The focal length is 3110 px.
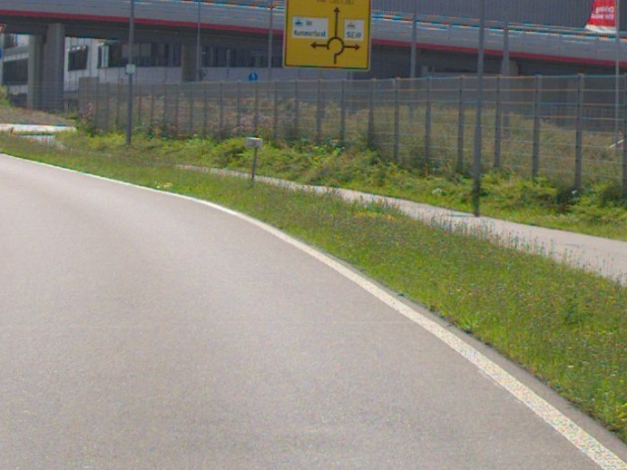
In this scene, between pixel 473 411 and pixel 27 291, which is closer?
pixel 473 411

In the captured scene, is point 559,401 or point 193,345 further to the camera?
point 193,345

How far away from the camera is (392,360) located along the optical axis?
17844 millimetres

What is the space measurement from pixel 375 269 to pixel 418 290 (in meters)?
2.64

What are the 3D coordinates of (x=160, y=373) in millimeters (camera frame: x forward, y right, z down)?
(17058, -839, 750)

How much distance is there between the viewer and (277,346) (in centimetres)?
1899

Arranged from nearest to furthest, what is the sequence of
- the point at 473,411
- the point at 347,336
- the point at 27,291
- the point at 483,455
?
the point at 483,455 < the point at 473,411 < the point at 347,336 < the point at 27,291

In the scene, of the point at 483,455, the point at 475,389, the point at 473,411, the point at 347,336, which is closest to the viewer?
the point at 483,455

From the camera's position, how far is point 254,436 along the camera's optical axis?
45.8 ft

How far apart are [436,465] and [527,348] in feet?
19.7

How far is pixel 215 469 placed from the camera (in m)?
12.7

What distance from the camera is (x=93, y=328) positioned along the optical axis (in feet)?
65.7

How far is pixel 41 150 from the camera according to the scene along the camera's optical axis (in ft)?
256

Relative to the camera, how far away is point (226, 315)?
21.5 m

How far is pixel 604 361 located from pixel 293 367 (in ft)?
5.76

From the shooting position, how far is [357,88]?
6405cm

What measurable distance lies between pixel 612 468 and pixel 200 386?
3931 mm

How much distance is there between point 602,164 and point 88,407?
31.0m

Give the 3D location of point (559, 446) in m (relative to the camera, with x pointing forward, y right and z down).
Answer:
(13.70, 1.08, 0.93)

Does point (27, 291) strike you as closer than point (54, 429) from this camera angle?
No

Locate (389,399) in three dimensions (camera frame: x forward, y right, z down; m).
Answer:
(15.85, 0.39, 0.83)

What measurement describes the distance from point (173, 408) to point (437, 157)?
4168cm

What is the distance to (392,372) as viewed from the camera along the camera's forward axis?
679 inches
